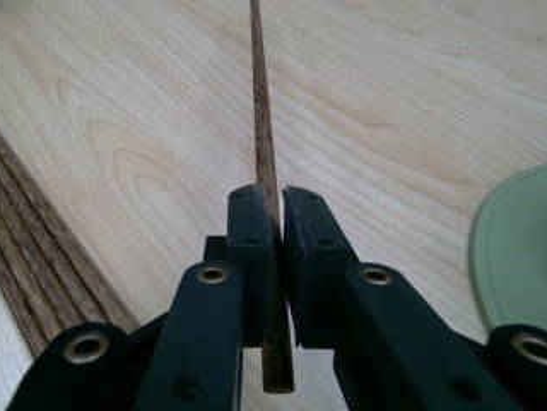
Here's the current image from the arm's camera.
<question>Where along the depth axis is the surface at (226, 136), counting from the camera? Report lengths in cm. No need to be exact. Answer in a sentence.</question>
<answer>Along the camera's viewing axis, the surface at (226, 136) is 20 centimeters out.</answer>
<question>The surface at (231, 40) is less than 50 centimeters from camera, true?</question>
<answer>Yes.</answer>
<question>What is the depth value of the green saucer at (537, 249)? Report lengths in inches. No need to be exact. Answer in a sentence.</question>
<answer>The camera is separated from the green saucer at (537, 249) by 7 inches.</answer>
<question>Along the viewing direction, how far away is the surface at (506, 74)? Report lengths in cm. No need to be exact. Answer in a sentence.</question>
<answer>In this image, the depth of the surface at (506, 74) is roughly 25 centimeters.</answer>
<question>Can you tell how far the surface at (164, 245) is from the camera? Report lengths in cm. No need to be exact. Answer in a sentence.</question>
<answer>Relative to the camera, the surface at (164, 245) sits at a depth of 16 centimeters.</answer>
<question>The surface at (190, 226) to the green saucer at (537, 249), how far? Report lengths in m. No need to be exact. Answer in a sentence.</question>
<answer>The segment joining the surface at (190, 226) and the green saucer at (537, 249) has a length of 0.15 meters.</answer>
